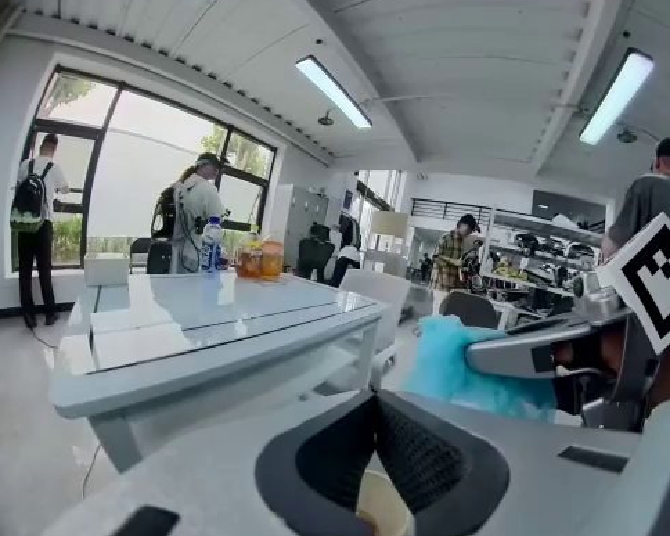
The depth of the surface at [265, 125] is 315 centimetres.
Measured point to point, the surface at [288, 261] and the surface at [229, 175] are 171 centimetres apart.
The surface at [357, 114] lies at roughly 220 centimetres from the camera.
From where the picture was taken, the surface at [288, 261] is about 362 centimetres away.
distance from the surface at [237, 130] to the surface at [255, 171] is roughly 74 centimetres
